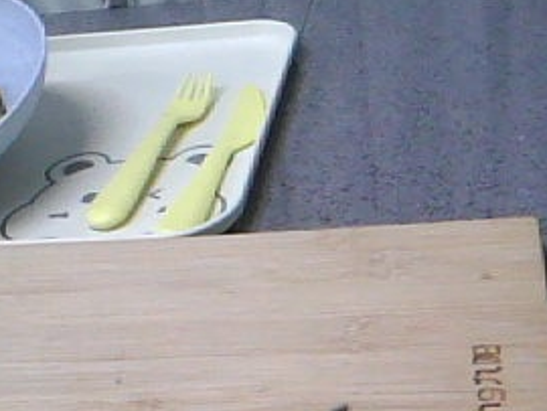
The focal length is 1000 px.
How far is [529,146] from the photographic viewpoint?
50.9 centimetres

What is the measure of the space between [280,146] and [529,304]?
0.215 meters

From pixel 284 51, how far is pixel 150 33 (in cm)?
10.4

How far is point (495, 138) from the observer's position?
0.522m

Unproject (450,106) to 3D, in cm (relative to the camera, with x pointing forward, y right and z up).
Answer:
(56.2, 10.0, 5.6)

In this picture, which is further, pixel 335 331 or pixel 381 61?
pixel 381 61

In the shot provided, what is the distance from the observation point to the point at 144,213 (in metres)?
0.502

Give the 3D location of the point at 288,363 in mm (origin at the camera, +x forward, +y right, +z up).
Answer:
(364, 6, -58)

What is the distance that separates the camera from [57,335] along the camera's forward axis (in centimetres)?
40.1

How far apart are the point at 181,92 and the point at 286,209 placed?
0.150 metres

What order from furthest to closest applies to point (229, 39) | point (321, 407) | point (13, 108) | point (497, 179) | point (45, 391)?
point (229, 39) → point (13, 108) → point (497, 179) → point (45, 391) → point (321, 407)

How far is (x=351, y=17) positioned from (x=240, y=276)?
0.334 meters

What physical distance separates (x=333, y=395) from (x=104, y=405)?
0.084m

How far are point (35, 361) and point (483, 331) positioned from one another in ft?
0.566

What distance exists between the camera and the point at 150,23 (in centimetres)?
75.7

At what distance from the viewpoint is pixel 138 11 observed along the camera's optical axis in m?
0.784

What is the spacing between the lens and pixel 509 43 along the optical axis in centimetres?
62.5

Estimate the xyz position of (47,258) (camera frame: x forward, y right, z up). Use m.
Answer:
(0.452, -0.102, -0.024)

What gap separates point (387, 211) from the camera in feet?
1.557

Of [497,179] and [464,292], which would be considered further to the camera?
[497,179]

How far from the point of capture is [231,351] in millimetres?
375

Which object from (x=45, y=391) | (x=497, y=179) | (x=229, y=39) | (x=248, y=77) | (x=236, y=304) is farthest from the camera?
(x=229, y=39)
